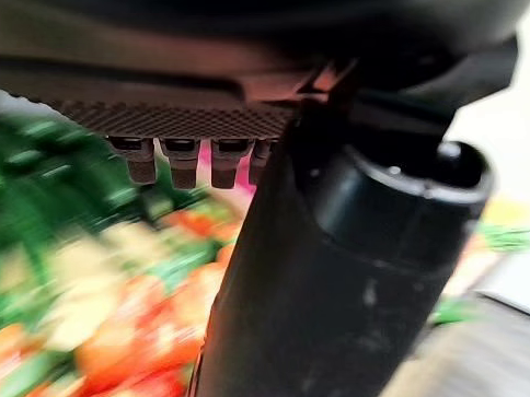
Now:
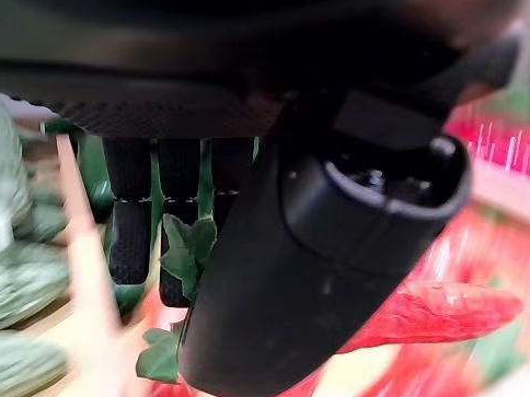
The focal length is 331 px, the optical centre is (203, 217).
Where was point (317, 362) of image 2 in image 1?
on the gripper
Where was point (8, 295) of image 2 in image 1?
out of view
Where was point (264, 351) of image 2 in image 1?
on the gripper
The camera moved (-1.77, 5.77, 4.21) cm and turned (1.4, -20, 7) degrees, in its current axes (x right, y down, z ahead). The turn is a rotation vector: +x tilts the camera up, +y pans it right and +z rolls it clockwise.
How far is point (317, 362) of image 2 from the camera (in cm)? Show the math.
Same point in image 1: it moves with the camera, so can't triangulate
Depth ≈ 6.6 cm
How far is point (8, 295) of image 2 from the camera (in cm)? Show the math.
Same point in image 1: out of view, so can't triangulate
Depth ≈ 19.5 cm
